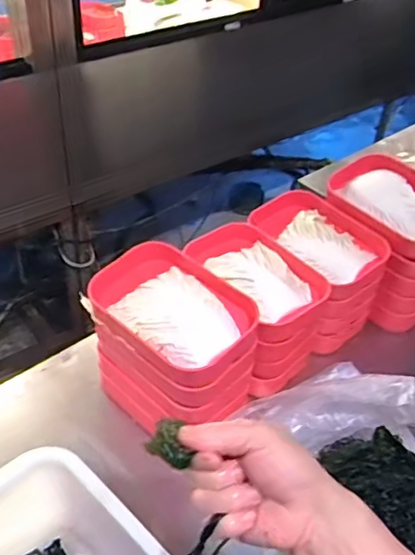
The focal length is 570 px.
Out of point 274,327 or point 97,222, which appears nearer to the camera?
point 274,327

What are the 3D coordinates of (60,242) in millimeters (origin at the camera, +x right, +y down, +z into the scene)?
(-376, -88, 1449)

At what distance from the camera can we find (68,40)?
1176 millimetres

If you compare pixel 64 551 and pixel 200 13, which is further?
pixel 200 13

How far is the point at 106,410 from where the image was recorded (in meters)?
0.721

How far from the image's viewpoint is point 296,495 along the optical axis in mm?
372

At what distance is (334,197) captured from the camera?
2.680 ft

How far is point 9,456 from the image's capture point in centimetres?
67.8

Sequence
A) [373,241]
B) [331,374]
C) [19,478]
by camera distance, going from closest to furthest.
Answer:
1. [19,478]
2. [331,374]
3. [373,241]

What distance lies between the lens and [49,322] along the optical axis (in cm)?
171.4

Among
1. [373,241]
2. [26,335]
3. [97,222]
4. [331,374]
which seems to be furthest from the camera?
[26,335]

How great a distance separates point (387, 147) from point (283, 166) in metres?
0.722

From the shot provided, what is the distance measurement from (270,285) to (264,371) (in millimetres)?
110

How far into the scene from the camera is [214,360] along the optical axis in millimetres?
594

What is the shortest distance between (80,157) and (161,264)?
87.1 cm

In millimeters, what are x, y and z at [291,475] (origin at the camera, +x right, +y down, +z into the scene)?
(55, 131, 376)

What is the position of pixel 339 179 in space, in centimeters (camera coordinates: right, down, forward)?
(20.1, -14.9, 90.1)

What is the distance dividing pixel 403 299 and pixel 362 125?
6.155ft

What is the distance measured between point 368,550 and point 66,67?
111.0 centimetres

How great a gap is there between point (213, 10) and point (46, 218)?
77.8cm

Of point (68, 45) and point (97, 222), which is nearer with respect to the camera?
point (68, 45)

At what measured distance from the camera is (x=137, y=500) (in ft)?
2.151

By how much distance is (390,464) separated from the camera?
0.565 m
